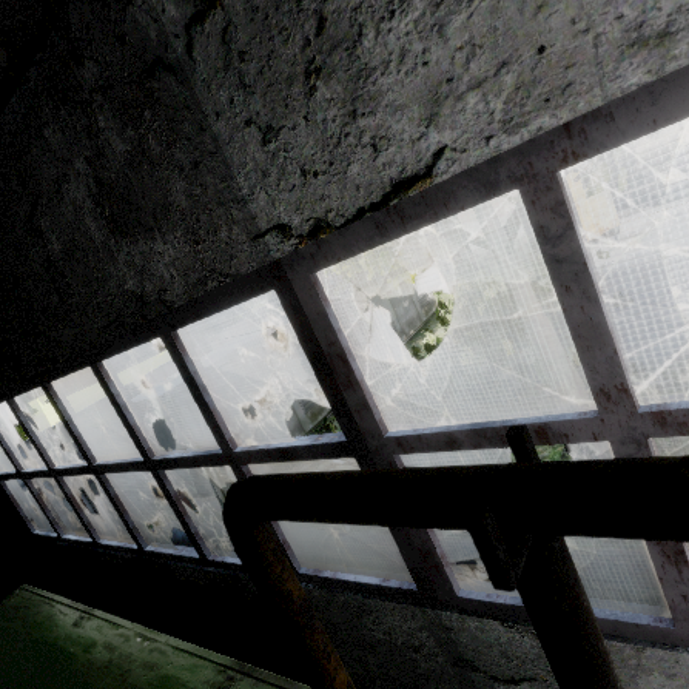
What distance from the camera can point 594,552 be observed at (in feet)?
16.6

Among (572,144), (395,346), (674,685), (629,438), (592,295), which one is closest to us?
(572,144)

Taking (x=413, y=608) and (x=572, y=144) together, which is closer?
(x=572, y=144)

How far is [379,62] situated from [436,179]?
20.5 inches

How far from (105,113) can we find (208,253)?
107cm

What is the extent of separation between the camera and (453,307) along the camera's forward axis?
885 inches

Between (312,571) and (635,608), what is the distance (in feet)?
7.60

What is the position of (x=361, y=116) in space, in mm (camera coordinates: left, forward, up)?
(-68, 2154, 994)

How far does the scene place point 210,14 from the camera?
232cm

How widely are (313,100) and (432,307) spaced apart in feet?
69.0

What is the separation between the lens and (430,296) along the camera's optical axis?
23.0 meters

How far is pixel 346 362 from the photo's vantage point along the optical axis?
2.85 m

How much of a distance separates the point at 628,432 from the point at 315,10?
7.31ft

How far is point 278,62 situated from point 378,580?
11.0ft

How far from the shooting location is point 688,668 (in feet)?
8.11

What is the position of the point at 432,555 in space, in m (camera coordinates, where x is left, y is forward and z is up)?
(-0.55, 3.15, -1.33)

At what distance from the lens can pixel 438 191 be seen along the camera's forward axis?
2.16 meters

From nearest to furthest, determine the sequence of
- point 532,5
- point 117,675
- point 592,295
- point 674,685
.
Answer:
point 532,5, point 592,295, point 674,685, point 117,675

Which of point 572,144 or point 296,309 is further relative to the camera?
point 296,309

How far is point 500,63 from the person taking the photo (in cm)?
181

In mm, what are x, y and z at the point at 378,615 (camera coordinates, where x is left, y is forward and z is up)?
(-242, 3672, -2010)

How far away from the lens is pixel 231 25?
2.29 m

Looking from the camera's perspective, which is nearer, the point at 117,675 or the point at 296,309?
the point at 296,309
